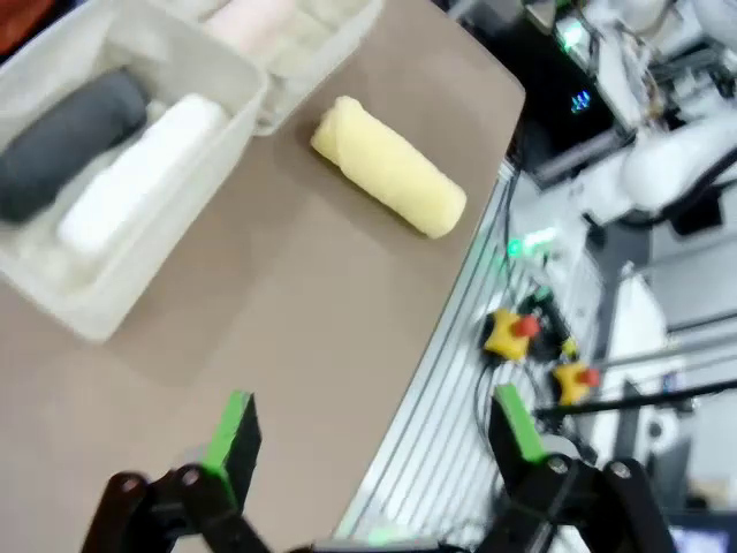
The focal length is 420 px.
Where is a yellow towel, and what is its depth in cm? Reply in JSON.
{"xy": [370, 152], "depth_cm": 48.4}
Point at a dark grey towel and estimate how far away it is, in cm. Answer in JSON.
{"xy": [104, 112], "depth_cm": 32.8}
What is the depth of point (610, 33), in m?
1.820
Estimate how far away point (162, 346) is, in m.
0.375
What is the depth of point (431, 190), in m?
0.505
